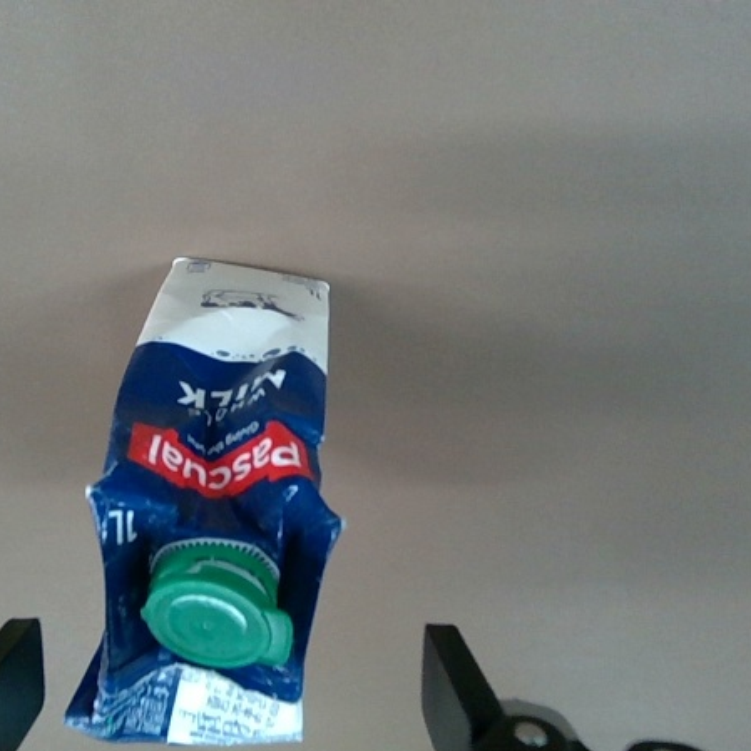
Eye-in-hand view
will need to grip the green cap, how wide is it
In millimeters, please. Return JSON.
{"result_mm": 29}
What distance is the green cap from the camera at, in millimeters? Return JSON.
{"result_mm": 143}
